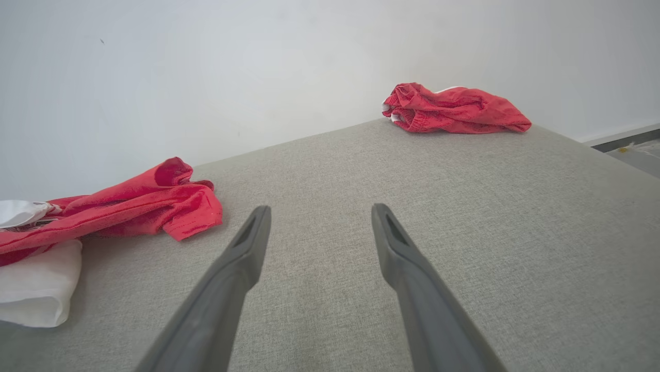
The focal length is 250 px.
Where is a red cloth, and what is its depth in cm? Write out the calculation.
Position in the image: (459, 110)
Opposite edges: (383, 106), (518, 109)
Size in pixels = sqrt((518 - 383)^2 + (109 - 106)^2) = 135 px
True size ≈ 18.8 cm
Distance = focal length * true size / size in pixels = 250 * 18.8 / 135 = 34.8 cm
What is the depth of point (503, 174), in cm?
25.4
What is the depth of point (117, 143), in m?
0.58
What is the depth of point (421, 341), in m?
0.06
